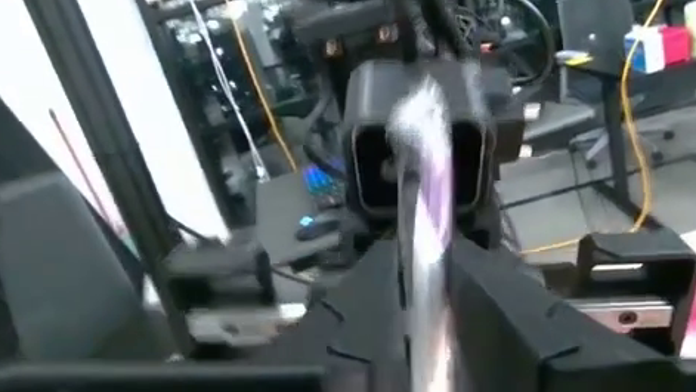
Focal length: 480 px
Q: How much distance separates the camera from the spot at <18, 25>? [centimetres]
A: Approx. 299cm
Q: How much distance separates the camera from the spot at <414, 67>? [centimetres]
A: Approx. 17cm
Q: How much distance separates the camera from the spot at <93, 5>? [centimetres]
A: Approx. 326cm
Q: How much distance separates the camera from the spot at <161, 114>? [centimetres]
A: Approx. 351cm
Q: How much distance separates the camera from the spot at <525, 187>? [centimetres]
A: Approx. 319cm
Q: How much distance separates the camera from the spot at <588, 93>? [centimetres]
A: Approx. 310cm
